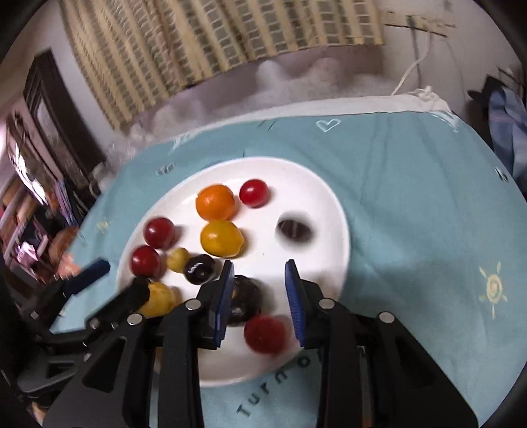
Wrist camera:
Locate the dark plum in 3D relative to the camera. Output x, y, z in centimetres, where the axes are x forward, y right, z up. -> 17.9, 3.0, -1.4
